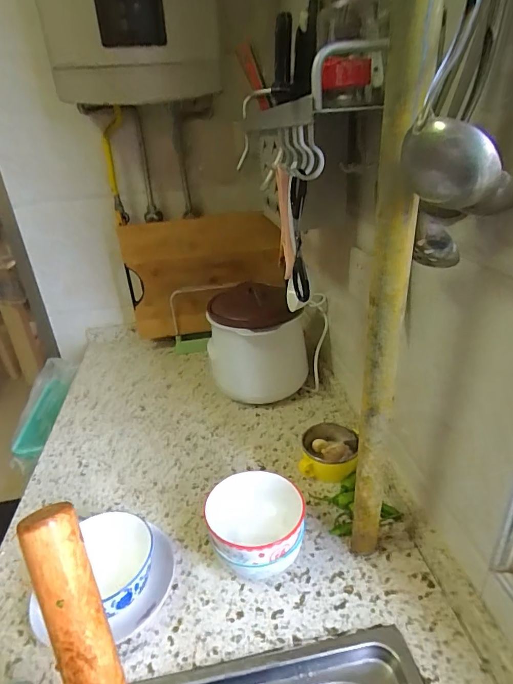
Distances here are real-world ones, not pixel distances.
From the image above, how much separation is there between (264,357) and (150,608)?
0.427 metres

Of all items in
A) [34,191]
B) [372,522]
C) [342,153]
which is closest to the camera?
[372,522]

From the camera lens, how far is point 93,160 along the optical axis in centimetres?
93.8

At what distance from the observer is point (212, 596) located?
20.27 inches

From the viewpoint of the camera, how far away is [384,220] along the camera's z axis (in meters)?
0.336

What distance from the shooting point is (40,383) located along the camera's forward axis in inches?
43.87

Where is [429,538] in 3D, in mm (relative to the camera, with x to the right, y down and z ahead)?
(223, 254, 531)

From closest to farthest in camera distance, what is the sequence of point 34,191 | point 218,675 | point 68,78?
point 218,675
point 68,78
point 34,191

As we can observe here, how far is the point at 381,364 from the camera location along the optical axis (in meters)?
0.396

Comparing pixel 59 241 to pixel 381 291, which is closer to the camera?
pixel 381 291

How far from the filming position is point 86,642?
23.2cm

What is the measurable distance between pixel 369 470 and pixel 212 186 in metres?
0.869

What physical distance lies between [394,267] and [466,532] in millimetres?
328

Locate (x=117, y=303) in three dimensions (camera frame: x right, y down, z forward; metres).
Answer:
(-0.384, -0.107, 1.135)

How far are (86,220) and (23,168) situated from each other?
17.4cm

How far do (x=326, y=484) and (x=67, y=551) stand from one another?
0.495 meters

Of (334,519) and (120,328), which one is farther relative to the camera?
(120,328)

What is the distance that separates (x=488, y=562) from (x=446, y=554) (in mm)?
72

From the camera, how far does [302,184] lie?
449 mm

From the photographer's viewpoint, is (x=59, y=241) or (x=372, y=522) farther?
(x=59, y=241)

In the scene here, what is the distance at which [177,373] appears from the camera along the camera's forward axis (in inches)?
38.96

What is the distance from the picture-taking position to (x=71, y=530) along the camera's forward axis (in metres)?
0.239

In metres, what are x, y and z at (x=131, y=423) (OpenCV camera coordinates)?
(-0.255, 0.167, 0.841)
